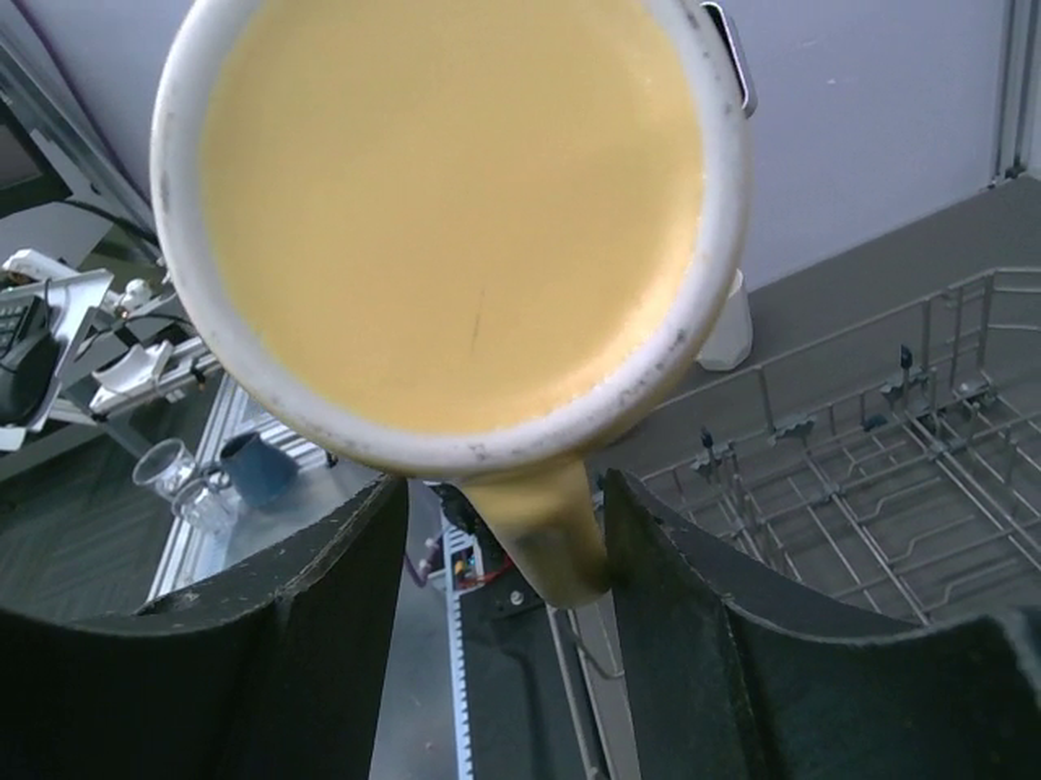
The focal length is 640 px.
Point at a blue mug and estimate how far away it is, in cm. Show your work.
Pixel: (257, 470)
Opposite edges: (223, 447), (283, 492)
Span in the image = √((283 − 223)² + (492 − 447)²) = 75 px
Actual span ≈ 10.8 cm
Depth = focal length × actual span / span in the image = 640 × 10.8 / 75 = 92.2 cm
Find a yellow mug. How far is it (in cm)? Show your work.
Pixel: (493, 194)
Opposite edges: (184, 303), (721, 303)
Span in the image = 721 − 184 = 537 px
Actual span ≈ 7.0 cm
Depth = focal length × actual span / span in the image = 640 × 7.0 / 537 = 8.3 cm
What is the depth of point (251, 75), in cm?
8.1
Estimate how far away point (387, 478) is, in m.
0.131
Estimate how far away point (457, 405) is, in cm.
8.6
